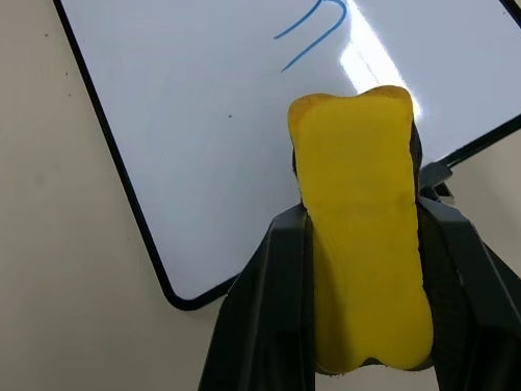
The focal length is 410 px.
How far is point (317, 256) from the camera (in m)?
0.08
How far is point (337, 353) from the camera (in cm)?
7.8
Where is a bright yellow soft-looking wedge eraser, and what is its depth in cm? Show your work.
Position in the image: (354, 163)
Edge pixels: (348, 97), (372, 358)
Apparent size = √((372 - 348)² + (358 - 97)²) = 262 px
Real size ≈ 5.5 cm
Distance = focal length × real size / apparent size = 410 × 5.5 / 262 = 8.6 cm
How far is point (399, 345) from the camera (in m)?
0.08
